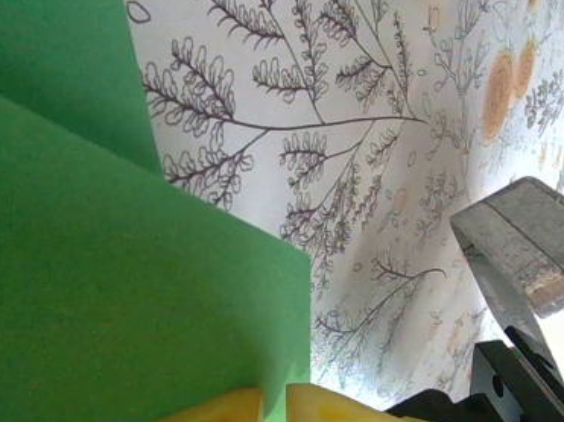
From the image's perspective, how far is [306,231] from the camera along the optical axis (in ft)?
0.46

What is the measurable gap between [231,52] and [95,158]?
0.156ft

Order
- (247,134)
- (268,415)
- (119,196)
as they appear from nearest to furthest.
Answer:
1. (119,196)
2. (268,415)
3. (247,134)

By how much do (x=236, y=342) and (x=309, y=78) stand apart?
2.52 inches

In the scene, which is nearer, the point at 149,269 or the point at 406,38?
the point at 149,269

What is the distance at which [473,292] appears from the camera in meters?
0.30

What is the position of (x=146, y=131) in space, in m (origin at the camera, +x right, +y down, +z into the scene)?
(-0.019, -0.011, 0.081)

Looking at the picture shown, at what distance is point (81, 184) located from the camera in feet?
0.20

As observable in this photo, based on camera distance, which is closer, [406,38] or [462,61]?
[406,38]

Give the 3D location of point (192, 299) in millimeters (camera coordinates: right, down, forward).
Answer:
(-11, 11, 74)

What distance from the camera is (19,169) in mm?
57

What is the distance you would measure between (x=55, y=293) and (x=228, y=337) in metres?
0.03

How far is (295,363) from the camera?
9.8cm

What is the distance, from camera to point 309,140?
13.1 centimetres

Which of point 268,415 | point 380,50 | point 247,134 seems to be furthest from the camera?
point 380,50

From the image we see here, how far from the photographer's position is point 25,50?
6.4 cm

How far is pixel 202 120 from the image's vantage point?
100 mm

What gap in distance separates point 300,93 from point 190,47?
0.04 meters

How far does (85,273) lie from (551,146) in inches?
14.92

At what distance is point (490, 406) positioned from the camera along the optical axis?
0.568 feet

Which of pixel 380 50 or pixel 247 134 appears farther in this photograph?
pixel 380 50

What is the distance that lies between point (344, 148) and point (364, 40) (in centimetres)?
2.6

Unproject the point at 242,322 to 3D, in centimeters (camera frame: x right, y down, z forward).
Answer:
(-0.6, 1.5, 8.2)
